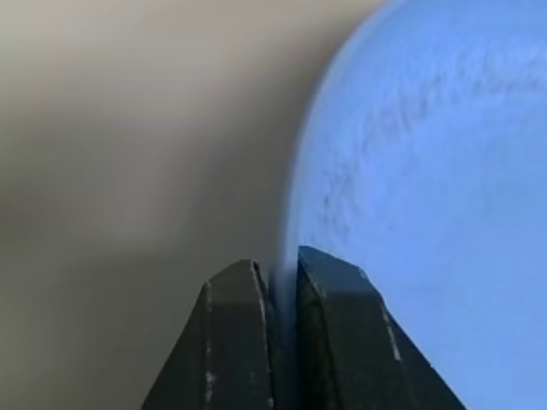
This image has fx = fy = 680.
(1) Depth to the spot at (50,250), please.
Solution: 0.126 meters or so.
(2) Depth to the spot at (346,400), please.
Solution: 0.066 meters or so.
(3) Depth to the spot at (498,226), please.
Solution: 0.145 meters or so.
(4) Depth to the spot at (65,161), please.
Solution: 0.137 meters or so.
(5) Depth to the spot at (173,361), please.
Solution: 0.070 meters or so.
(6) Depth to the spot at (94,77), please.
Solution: 0.151 meters or so.
